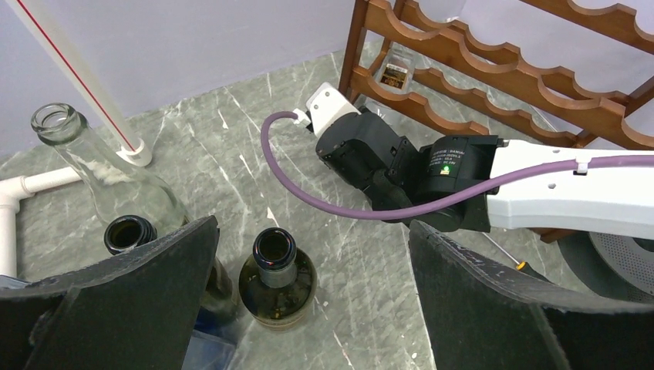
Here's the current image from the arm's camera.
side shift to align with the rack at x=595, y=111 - right: 303 millimeters
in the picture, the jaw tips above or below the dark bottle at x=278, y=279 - above
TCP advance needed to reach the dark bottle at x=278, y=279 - 22 millimeters
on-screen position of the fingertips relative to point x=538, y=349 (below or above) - above
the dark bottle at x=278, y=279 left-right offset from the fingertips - left: 30 millimeters
